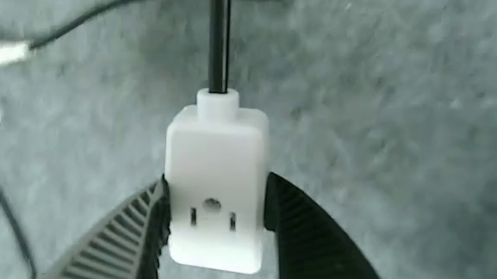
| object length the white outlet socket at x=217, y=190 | 5.6 centimeters |
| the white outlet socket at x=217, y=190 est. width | 3.1 centimeters |
